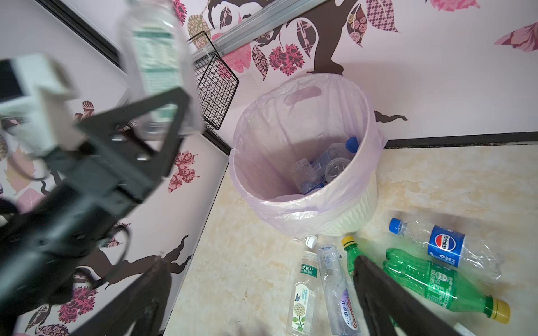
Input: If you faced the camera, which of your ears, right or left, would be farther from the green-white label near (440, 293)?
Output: Right
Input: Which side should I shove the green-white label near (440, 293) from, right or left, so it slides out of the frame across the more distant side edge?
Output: Right
